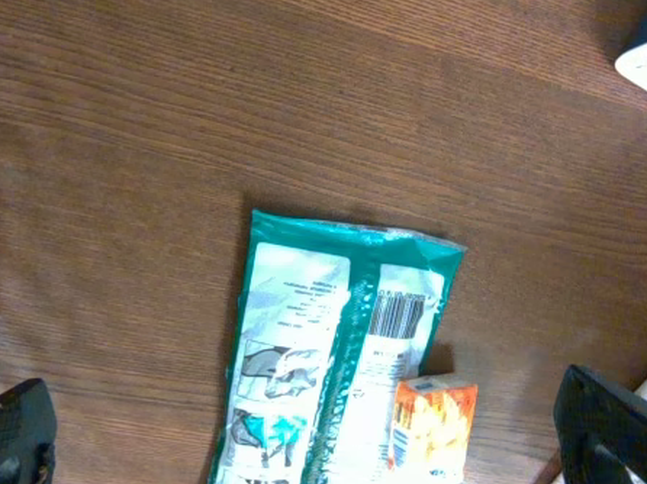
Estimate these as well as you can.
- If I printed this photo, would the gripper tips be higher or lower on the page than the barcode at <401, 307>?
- Lower.
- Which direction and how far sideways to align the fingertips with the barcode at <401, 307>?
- Right 2.7 inches.
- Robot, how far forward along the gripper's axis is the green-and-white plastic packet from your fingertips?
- About 7.2 inches.
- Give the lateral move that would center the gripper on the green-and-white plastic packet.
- Right 1.3 inches.
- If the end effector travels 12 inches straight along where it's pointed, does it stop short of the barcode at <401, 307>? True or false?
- False.
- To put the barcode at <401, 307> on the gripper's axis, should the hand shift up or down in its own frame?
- Down.
